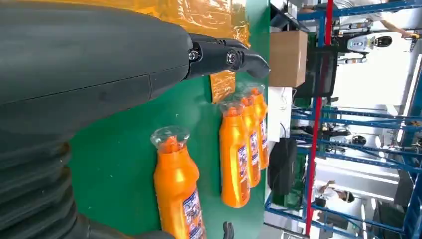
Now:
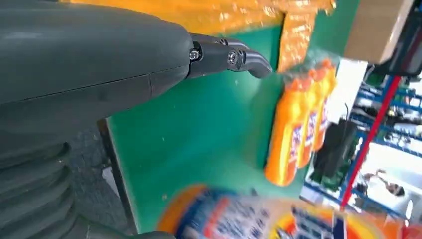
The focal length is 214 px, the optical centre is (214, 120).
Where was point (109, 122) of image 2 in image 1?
hidden
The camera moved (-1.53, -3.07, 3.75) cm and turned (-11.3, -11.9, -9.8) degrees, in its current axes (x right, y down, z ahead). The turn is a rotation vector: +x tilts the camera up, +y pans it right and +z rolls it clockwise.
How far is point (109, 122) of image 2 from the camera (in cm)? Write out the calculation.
Match in image 1: hidden, so can't triangulate
Depth ≈ 22.5 cm
